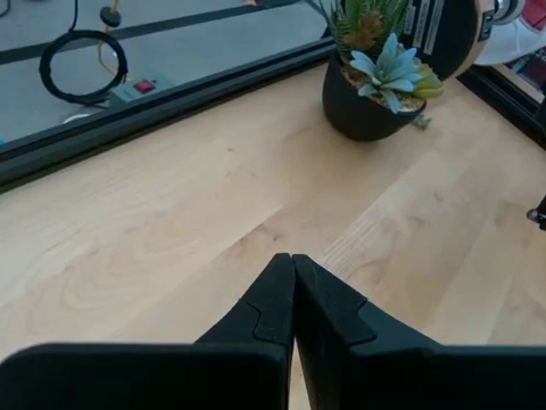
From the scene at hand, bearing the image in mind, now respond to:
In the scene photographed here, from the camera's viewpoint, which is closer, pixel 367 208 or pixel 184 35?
pixel 367 208

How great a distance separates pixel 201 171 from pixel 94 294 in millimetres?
122

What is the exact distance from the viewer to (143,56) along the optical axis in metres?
1.629

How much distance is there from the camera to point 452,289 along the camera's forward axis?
0.316 metres

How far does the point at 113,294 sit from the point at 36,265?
0.046 meters

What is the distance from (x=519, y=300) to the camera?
33.8cm

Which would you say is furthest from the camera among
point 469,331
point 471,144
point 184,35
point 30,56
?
point 184,35

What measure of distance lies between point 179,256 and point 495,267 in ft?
0.969

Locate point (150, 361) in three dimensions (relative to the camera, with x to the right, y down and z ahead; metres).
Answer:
(-0.012, 0.015, 0.034)

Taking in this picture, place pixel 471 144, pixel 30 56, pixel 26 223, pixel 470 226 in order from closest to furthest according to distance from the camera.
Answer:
pixel 26 223 → pixel 470 226 → pixel 471 144 → pixel 30 56

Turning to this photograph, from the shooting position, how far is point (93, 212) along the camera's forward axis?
0.781ft

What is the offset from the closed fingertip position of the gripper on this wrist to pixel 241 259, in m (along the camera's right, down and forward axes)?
(-0.029, 0.018, 0.150)

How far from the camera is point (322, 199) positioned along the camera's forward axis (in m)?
0.321

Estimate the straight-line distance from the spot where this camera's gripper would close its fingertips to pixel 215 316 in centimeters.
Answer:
13.7

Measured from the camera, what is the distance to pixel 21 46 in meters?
1.417

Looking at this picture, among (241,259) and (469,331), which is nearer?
(241,259)

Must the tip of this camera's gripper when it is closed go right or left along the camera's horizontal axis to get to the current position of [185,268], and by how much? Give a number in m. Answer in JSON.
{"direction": "left", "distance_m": 0.064}

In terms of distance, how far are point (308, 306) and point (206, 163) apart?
0.228m

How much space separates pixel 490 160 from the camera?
18.29 inches

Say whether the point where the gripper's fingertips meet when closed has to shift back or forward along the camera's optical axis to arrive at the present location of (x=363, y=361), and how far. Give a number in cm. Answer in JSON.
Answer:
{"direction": "back", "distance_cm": 5.5}

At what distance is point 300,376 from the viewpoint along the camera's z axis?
22.7 centimetres

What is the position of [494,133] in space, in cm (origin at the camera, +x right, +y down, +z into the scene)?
(30.1, -9.7, 50.9)

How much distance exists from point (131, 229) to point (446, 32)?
15.11 inches

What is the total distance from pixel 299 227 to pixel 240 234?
0.167 ft

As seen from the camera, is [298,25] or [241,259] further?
[298,25]

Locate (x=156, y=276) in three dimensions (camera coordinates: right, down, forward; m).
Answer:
(-0.074, 0.045, 0.230)

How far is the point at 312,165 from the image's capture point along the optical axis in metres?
0.340
